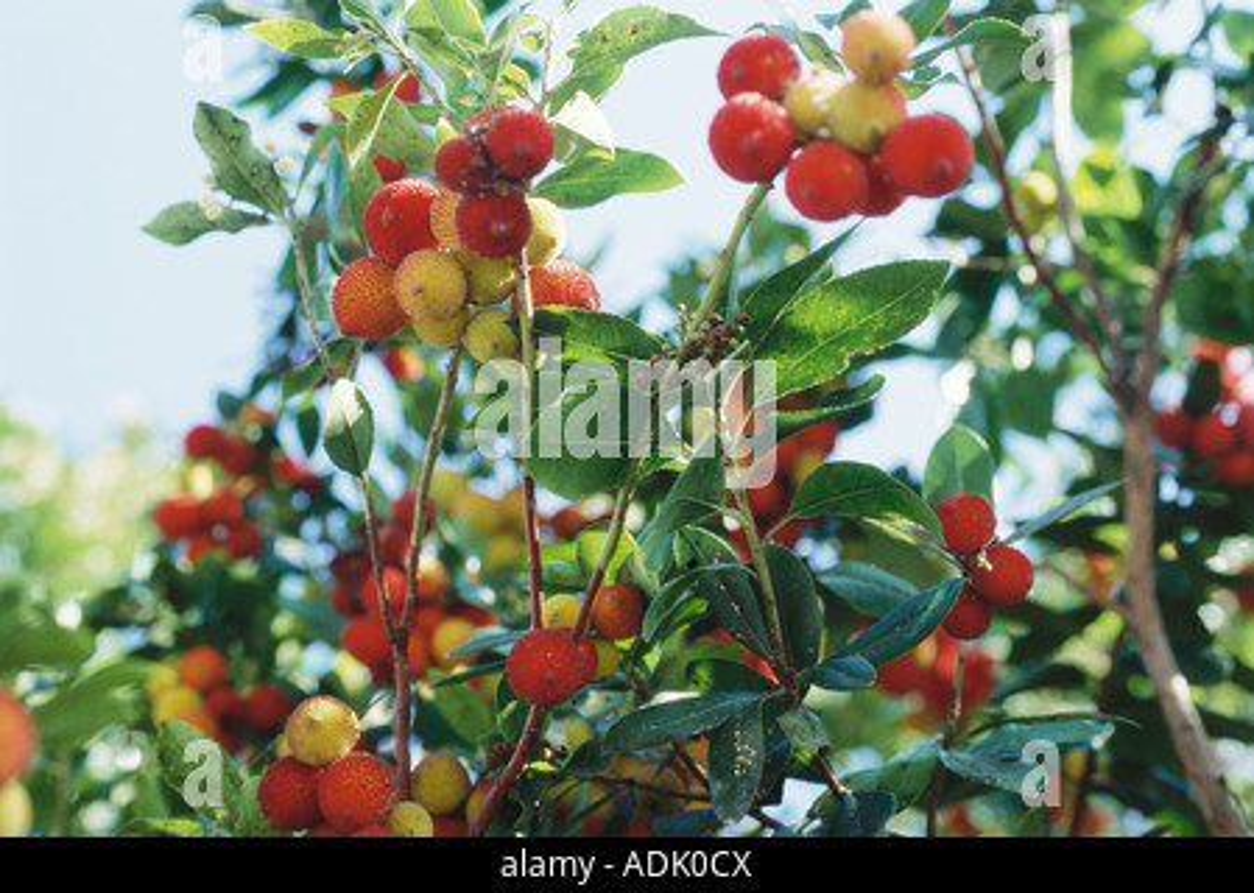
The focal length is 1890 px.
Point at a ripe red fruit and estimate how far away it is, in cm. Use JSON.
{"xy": [928, 154], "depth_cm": 39.9}
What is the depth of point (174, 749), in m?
0.503
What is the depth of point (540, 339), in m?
0.454
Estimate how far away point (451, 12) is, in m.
0.463
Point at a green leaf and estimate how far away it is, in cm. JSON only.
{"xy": [844, 322], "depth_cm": 45.6}
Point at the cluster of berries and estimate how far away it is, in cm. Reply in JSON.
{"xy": [836, 124], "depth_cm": 41.2}
